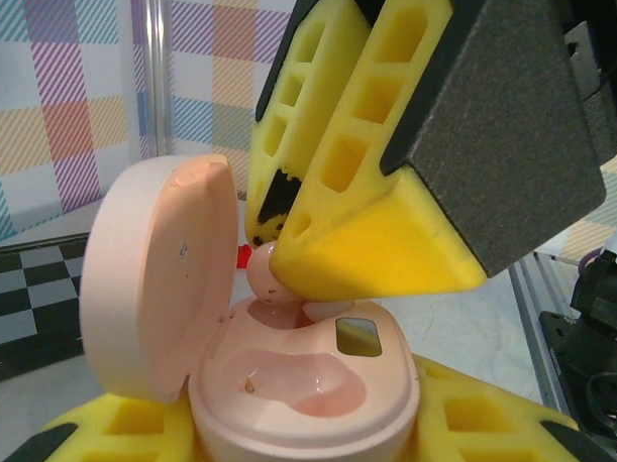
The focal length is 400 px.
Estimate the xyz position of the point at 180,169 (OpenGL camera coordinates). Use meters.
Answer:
(-0.020, 0.010, -0.062)

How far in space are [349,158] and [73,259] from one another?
0.476 m

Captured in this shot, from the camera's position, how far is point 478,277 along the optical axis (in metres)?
0.072

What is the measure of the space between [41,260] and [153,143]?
461 mm

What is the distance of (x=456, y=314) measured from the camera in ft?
1.702

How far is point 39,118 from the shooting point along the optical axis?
593 millimetres

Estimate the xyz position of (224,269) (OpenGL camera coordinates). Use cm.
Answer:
(-1.9, -0.9, -8.8)

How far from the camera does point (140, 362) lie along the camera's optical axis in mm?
50

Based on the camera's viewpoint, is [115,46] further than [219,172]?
Yes

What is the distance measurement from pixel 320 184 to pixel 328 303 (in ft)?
0.091

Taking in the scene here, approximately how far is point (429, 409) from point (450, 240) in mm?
27

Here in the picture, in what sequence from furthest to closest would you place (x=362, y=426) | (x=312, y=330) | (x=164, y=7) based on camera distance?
(x=164, y=7), (x=312, y=330), (x=362, y=426)

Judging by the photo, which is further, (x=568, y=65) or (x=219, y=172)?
(x=219, y=172)

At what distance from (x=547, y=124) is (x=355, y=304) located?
2.01 inches

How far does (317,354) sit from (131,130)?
0.835 meters

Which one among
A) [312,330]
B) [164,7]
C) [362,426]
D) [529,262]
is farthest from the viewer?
[164,7]

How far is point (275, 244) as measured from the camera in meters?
0.083

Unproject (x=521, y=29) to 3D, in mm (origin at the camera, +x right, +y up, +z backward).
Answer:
(30, 28, -55)

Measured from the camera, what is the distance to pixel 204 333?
2.90 inches

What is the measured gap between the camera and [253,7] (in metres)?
0.708

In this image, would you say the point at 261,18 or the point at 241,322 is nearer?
the point at 241,322

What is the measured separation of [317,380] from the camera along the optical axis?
6.5 cm

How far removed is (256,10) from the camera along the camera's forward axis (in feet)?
2.326
